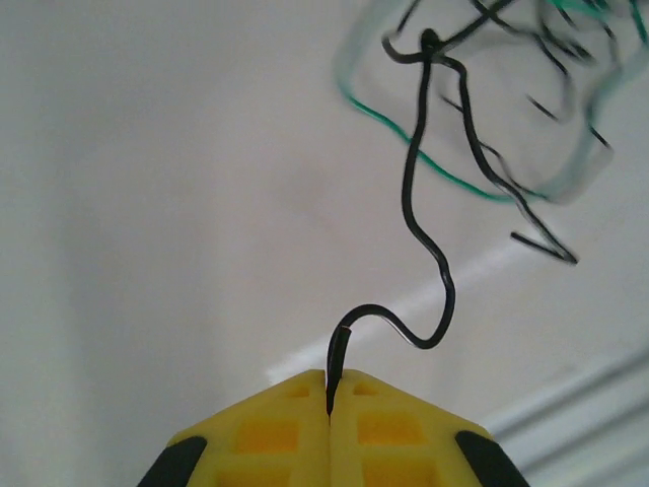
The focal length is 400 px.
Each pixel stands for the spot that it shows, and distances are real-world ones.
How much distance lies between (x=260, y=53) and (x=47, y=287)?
0.17 m

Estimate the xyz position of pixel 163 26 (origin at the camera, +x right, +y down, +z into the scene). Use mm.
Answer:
(-80, -108, 197)

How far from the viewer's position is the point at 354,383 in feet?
0.28

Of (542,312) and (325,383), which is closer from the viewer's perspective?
(325,383)

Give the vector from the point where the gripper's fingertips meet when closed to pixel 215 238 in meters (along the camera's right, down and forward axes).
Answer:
(-0.060, -0.037, 0.119)

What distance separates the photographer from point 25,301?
0.689ft

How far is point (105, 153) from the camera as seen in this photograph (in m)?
0.20

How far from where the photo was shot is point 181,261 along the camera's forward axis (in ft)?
0.70

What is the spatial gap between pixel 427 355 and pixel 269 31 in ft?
0.64

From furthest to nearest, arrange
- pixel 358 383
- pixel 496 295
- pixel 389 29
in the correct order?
pixel 496 295, pixel 389 29, pixel 358 383

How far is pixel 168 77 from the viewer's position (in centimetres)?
20.0

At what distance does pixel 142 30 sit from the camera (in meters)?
0.20

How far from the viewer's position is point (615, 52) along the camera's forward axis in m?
0.21

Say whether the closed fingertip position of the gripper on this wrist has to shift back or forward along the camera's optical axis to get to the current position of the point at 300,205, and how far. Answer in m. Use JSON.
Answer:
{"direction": "forward", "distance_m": 0.120}

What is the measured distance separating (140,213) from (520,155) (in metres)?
0.21

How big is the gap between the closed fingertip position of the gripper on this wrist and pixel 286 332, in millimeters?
132

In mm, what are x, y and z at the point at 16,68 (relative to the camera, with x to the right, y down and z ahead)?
(-152, -86, 195)

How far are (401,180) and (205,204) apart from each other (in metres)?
0.10

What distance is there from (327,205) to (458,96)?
0.299 ft

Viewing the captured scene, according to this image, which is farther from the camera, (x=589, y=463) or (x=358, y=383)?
(x=589, y=463)

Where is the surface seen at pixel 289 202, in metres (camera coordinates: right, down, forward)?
(-0.019, -0.022, 0.213)

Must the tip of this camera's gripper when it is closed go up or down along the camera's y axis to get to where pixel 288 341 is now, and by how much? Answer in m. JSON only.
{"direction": "down", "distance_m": 0.020}

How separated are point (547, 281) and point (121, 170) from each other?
24.3 cm

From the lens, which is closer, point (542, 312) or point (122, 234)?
point (122, 234)

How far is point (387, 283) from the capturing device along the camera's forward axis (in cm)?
22.3

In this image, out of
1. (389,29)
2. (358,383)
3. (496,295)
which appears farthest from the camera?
(496,295)

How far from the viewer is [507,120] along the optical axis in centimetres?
21.5
